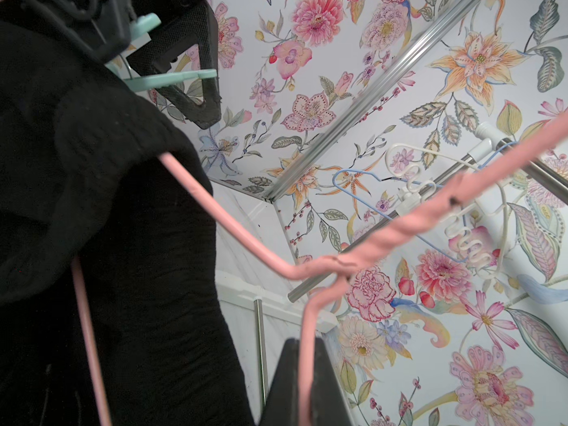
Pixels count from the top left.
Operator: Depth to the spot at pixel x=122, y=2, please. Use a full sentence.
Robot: The spot at pixel x=122, y=2 has a depth from the camera of 0.099 m.
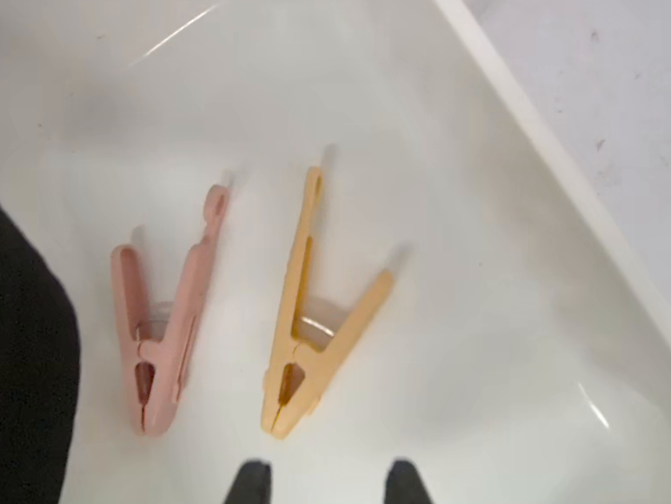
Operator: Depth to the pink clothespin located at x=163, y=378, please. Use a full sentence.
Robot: The pink clothespin located at x=163, y=378 has a depth from the camera of 0.197 m.
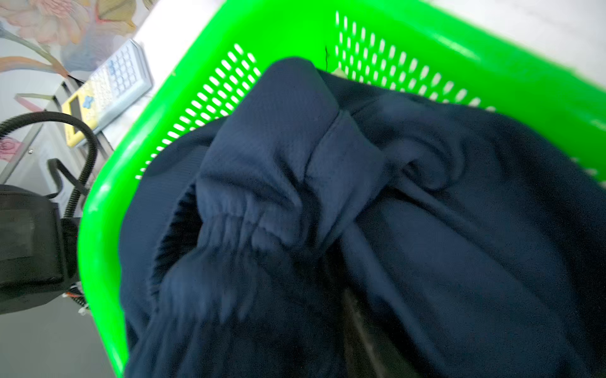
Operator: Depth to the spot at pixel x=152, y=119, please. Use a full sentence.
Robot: The spot at pixel x=152, y=119 has a depth from the camera of 0.155 m.
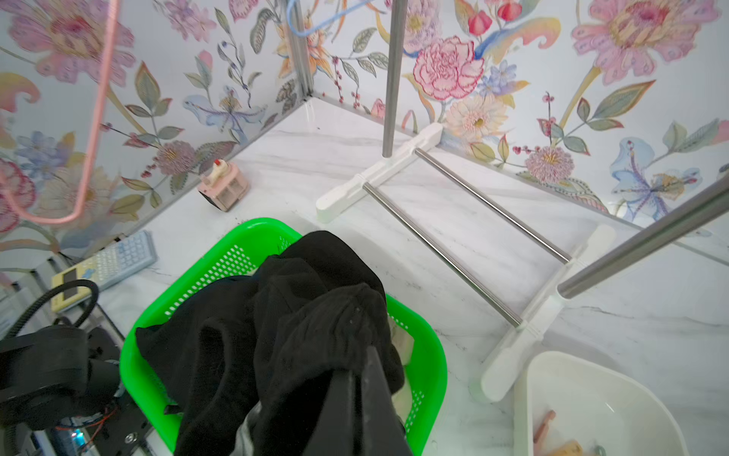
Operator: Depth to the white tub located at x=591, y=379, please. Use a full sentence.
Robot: The white tub located at x=591, y=379 has a depth from the camera of 0.343 m.
